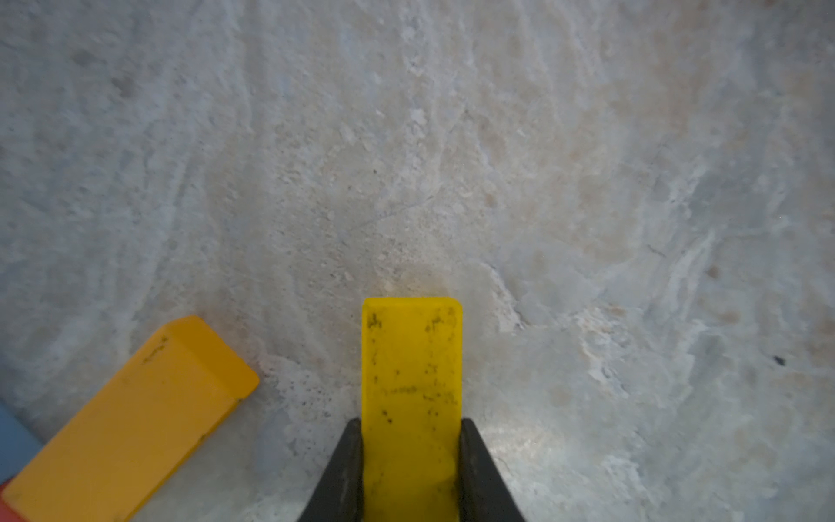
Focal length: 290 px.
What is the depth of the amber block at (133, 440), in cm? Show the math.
True size ≈ 2.9 cm
Endpoints: (91, 399), (170, 476)
Size in pixels = √((170 - 91)² + (476 - 399)²) = 110 px
Distance from the camera = focal length × true size / size in pixels = 290 × 2.9 / 110 = 7.6 cm
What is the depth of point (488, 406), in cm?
10.3
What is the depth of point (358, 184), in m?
0.096
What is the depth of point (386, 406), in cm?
8.3
